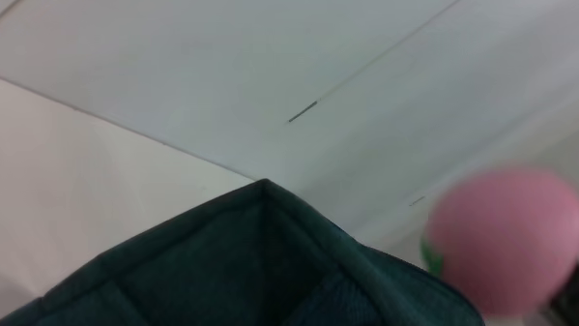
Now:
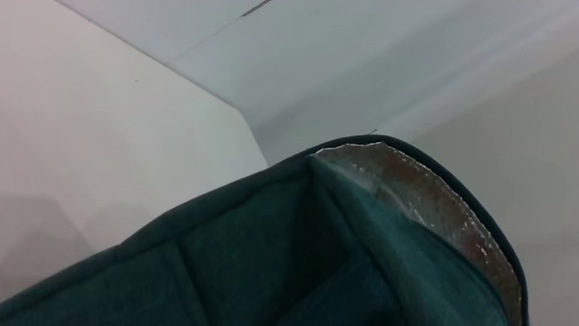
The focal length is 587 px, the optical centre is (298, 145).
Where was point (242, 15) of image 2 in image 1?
[288, 120]
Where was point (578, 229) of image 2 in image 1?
out of view
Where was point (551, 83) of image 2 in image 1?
out of view
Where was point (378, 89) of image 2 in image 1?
[419, 161]
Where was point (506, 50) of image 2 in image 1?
[543, 115]
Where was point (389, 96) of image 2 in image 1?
[431, 166]
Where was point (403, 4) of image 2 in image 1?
[432, 92]
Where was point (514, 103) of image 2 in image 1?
[560, 161]
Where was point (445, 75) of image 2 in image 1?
[484, 143]
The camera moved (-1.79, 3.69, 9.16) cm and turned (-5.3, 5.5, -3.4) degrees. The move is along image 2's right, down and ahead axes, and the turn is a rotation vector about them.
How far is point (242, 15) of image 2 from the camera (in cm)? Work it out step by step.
In image 1: (288, 120)
Lens distortion: small
Corrected for the turn = (288, 120) rotated by (5.3, -5.5, 3.4) degrees = (234, 63)
Shift in y = 63 - 15 = 48 px
Pixels from centre = 63 - 145 = -82 px
Depth = (focal length · move down - pixels from centre · move ahead) / shift = (587 · 3.69 - (-82) · 9.16) / 48 = (2166.03 - (-751.12)) / 48 = 2917.15 / 48 = 60.8 cm
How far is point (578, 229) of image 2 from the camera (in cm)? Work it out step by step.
In image 1: out of view, so can't triangulate
Depth ≈ 144.2 cm
